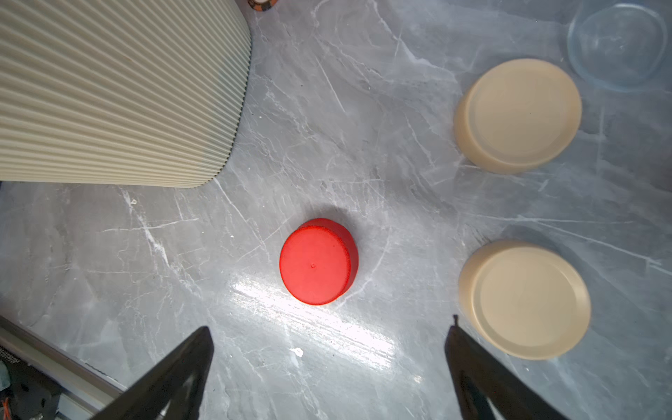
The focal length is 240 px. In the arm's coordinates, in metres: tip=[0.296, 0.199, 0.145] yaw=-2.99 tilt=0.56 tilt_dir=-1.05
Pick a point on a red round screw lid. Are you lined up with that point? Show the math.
Red round screw lid: at (318, 254)
Where the gripper would land: (360, 271)
Offset right in the image ≈ -0.033 m
Offset up in the image ≈ 0.017 m
Image right, in the arm's axes = (cos(yaw), sin(yaw)) = (cos(-2.99), sin(-2.99)) = (-0.989, -0.151)
Image up, in the arm's axes = (-sin(yaw), cos(yaw)) = (0.151, -0.989)
Move = offset right · image right + offset up · image up = -0.033 · (-0.989, -0.151) + 0.017 · (0.151, -0.989) = (0.035, -0.012) m
Target = tip + move = (0.296, 0.199) + (0.035, -0.012) = (0.331, 0.187) m
Length of the move = √(0.035² + (-0.012)²) = 0.037 m
Lined up (within 0.02 m)? 0.037 ≥ 0.02, so no
